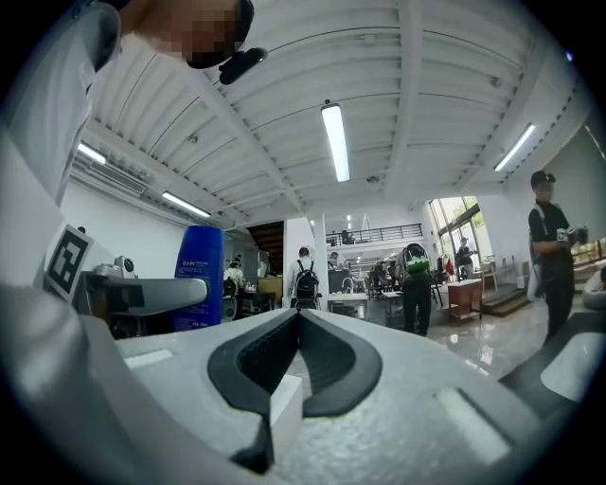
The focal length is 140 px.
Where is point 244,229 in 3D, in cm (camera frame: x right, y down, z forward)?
(-175.4, -31.6, 438.8)

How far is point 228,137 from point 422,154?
2947 millimetres

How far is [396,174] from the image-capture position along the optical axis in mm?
2001

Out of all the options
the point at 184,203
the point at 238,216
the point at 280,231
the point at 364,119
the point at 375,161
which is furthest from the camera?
the point at 280,231

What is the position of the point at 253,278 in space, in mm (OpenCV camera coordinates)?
(-1225, 1035, 3600)

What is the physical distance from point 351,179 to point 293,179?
1097mm

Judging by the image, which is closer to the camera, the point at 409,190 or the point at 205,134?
the point at 205,134

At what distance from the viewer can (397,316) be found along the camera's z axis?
2.066 meters

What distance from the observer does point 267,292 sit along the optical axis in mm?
3122

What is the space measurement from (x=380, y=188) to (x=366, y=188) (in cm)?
30.8

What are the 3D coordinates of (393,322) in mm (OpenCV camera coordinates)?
(1650, 1465, 2063)

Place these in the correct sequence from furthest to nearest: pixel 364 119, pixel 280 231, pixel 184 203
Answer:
pixel 280 231
pixel 184 203
pixel 364 119

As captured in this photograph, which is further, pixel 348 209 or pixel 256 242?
pixel 256 242

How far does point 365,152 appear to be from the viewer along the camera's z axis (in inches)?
73.15

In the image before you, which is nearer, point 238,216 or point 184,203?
point 184,203

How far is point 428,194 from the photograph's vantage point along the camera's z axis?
2.466m

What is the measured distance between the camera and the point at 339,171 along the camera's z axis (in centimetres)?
186.3

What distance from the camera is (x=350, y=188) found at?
279.2 centimetres

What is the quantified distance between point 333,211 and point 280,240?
2000 millimetres

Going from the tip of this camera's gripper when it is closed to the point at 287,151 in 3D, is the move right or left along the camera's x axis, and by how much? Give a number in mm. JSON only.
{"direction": "left", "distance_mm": 174}

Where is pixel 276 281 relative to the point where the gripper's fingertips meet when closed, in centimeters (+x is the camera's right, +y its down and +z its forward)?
(-53.9, 91.1, 306.8)

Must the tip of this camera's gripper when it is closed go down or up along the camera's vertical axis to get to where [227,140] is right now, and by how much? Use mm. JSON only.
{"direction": "up", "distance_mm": 1397}

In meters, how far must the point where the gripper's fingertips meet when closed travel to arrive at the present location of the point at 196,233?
0.136

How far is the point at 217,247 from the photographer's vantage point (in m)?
0.155

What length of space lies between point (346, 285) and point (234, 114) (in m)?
3.221

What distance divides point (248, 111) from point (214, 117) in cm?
43.2

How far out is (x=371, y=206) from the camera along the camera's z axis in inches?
113.49
